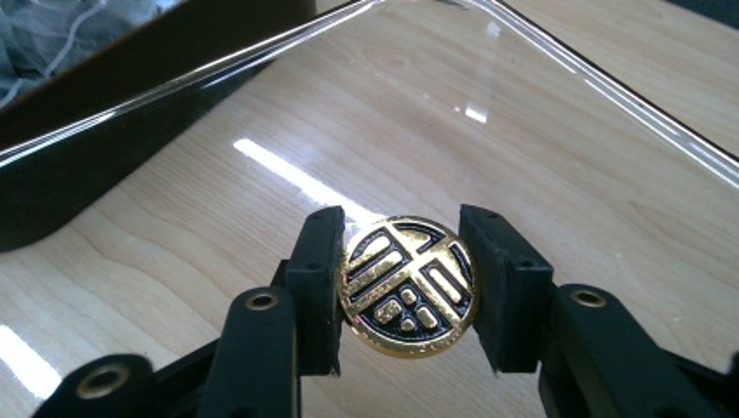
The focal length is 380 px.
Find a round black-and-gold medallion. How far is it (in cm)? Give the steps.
Location: (408, 289)
Endpoints: (379, 221), (437, 350)
Apparent size = sqrt((437 - 379)^2 + (350 - 221)^2) = 141 px
Real size ≈ 2.8 cm
Distance = focal length * real size / apparent size = 380 * 2.8 / 141 = 7.5 cm
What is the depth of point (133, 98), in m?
0.172
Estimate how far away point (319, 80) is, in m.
0.232
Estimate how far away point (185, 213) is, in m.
0.188
